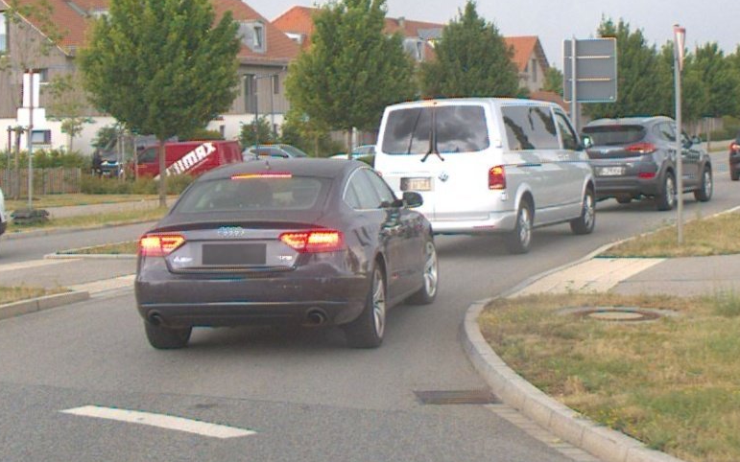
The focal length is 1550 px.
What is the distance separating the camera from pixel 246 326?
11.2m

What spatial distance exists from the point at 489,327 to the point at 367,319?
45.5 inches

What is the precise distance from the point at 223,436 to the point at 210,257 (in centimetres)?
279

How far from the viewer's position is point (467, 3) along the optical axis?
63531mm

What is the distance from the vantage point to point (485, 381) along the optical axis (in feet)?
33.4

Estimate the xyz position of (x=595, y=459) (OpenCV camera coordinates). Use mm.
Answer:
(1107, 1069, 7694)

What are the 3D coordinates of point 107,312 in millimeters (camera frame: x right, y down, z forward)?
(-2491, 745, 14723)

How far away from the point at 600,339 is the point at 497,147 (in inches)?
330

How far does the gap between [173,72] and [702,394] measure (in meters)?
32.4

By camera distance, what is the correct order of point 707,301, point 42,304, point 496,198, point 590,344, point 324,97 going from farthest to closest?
point 324,97 → point 496,198 → point 42,304 → point 707,301 → point 590,344

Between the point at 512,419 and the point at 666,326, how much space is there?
10.7ft

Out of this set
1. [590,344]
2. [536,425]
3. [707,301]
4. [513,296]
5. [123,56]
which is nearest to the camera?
[536,425]

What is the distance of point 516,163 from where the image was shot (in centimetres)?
1975

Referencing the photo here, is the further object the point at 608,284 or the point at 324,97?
the point at 324,97

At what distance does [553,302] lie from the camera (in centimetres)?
1354

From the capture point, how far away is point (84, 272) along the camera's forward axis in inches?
744

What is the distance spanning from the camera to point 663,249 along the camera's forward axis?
18.7 meters

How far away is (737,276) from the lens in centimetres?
1548

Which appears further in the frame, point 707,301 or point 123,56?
point 123,56

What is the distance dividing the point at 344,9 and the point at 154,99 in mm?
13464

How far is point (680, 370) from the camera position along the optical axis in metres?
9.84

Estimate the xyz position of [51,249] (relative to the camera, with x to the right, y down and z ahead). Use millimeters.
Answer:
(-4930, 277, 23887)

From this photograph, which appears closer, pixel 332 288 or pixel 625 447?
pixel 625 447
